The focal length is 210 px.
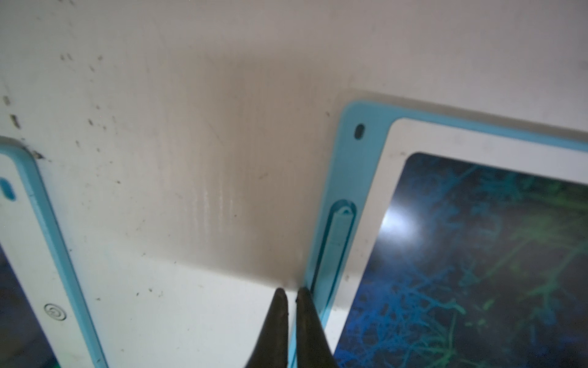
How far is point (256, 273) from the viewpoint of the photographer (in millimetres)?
101

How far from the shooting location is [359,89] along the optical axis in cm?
6.6

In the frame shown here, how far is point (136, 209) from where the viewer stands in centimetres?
9.3

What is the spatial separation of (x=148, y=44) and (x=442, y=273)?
0.447ft

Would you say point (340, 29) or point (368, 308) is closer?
point (340, 29)

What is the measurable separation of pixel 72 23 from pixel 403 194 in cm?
12.5

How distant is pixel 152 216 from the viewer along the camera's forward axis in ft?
0.31

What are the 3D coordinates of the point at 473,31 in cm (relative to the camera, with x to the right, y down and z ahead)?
(5.1, -4.0, 5.8)

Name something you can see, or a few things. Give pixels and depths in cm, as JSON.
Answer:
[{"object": "blue stylus", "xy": [337, 235], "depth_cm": 8.6}]

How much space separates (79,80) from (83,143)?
0.02 meters

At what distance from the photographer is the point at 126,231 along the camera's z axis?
0.322ft

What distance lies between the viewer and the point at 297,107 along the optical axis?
0.07 m

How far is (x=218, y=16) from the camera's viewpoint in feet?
0.21

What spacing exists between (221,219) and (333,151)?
2.19 inches

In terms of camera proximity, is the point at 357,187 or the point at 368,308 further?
the point at 368,308

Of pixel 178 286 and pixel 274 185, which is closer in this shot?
pixel 274 185

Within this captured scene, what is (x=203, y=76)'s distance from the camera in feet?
0.23

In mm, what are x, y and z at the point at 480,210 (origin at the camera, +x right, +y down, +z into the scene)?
(66, 9, 73)
